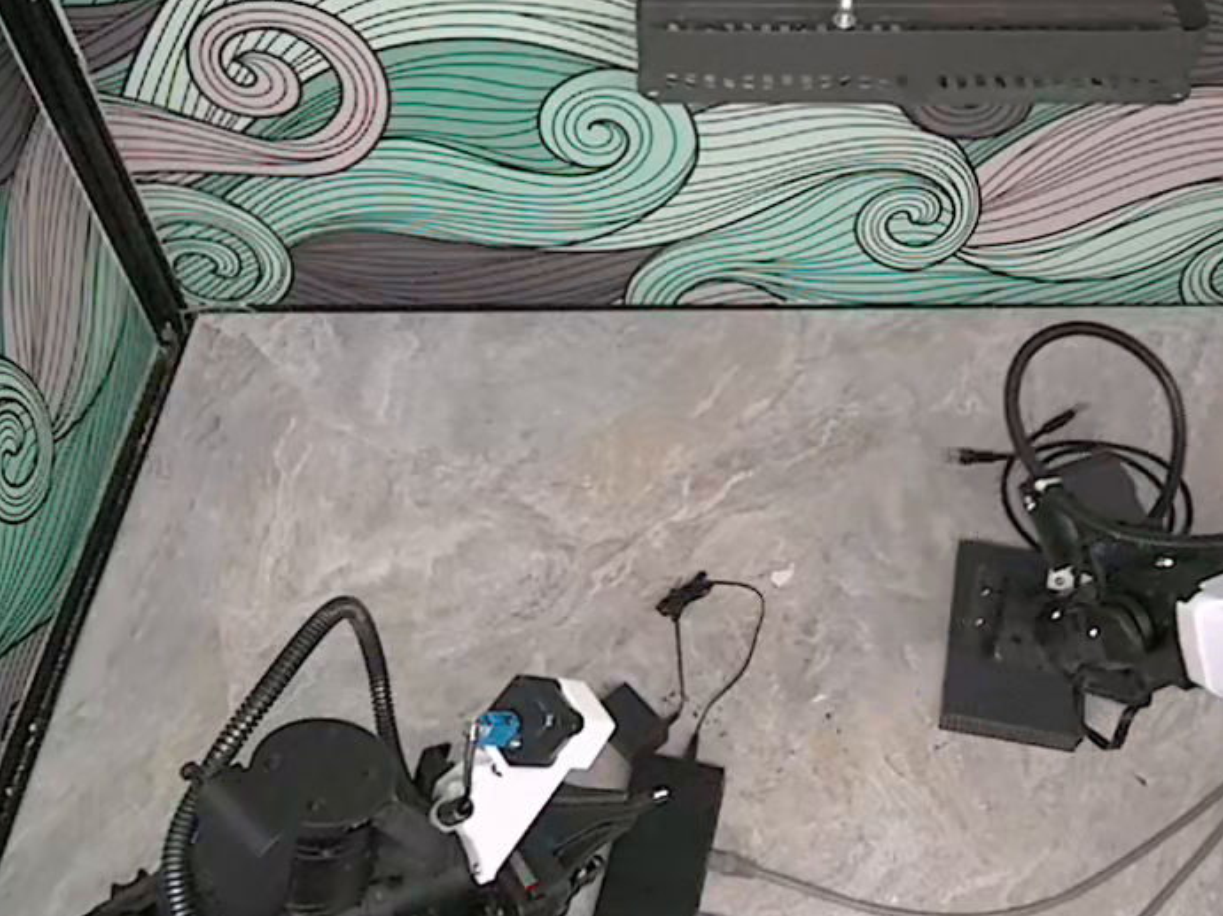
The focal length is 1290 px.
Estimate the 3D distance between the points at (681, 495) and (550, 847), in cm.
53.6
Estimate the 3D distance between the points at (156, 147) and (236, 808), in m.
0.848
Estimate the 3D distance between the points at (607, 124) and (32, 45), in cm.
46.4
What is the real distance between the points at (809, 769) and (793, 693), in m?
0.065
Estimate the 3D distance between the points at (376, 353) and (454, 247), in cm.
12.8
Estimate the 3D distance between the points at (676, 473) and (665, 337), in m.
0.169
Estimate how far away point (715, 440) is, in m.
1.153
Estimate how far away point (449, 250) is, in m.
1.249
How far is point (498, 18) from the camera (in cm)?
105.8
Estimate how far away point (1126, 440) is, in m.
1.157
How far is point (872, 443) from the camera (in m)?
1.144
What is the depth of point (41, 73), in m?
1.058
